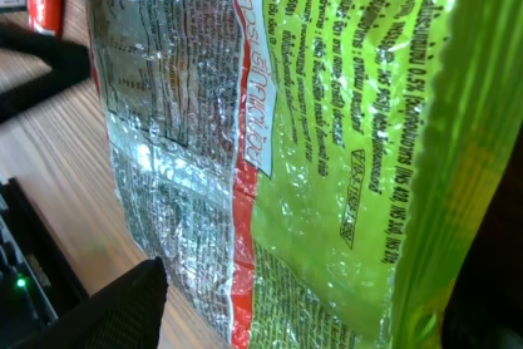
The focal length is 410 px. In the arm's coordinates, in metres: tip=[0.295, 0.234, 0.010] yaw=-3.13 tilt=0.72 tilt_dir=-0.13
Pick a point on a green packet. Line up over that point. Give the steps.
Green packet: at (320, 63)
Spot straight below the gripper: (300, 280)
Error right in the image ≈ 0.008 m
Error up in the image ≈ 0.052 m
Image right, in the arm's axes = (cos(yaw), sin(yaw)) = (cos(-3.13), sin(-3.13)) = (-1.000, -0.012)
Image up, in the arm's axes = (-sin(yaw), cos(yaw)) = (0.012, -1.000)
Move = error right · image right + error up · image up = 0.008 · (-1.000, -0.012) + 0.052 · (0.012, -1.000) = (-0.007, -0.052) m
New position = tip + move = (0.295, 0.234) + (-0.007, -0.052) = (0.288, 0.182) m
Length of the move = √((-0.007)² + (-0.052)²) = 0.052 m
Lined up already (within 0.02 m)? 0.052 ≥ 0.02, so no
